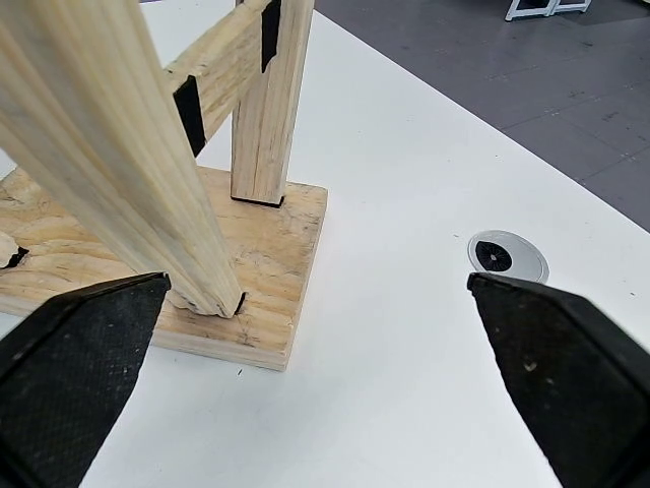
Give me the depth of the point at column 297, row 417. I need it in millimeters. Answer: Approx. 165 millimeters
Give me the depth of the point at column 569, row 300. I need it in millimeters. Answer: Approx. 63 millimeters
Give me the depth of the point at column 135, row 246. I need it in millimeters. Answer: Approx. 105 millimeters
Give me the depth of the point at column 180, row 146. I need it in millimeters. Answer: Approx. 85 millimeters
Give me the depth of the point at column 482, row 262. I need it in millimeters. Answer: Approx. 231 millimeters
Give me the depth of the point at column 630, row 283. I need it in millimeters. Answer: Approx. 227 millimeters
